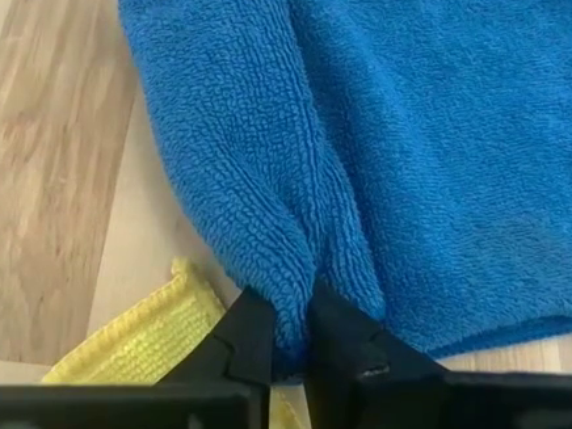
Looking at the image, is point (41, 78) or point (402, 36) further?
point (402, 36)

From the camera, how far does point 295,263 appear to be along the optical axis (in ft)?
0.315

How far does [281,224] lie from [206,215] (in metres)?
0.018

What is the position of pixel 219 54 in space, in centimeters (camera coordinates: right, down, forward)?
(-1.8, -4.2, 11.1)

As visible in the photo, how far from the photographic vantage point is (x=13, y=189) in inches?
4.16

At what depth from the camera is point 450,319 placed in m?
0.114

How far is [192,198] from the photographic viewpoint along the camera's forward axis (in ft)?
0.337

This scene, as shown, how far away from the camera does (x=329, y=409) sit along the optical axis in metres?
0.079

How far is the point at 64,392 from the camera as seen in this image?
3.3 centimetres

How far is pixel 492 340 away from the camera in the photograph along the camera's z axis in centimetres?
11.8

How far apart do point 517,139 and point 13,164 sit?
0.149 m

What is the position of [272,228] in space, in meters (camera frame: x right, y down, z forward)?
(-0.003, 0.003, 0.099)

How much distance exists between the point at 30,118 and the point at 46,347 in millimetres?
63

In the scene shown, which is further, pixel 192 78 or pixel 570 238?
pixel 570 238

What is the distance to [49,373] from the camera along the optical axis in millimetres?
91

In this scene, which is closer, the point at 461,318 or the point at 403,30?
the point at 461,318

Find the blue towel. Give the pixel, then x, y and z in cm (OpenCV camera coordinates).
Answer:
[392, 154], at (2.9, -1.7, 12.4)

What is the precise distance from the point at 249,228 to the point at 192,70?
4.6 cm
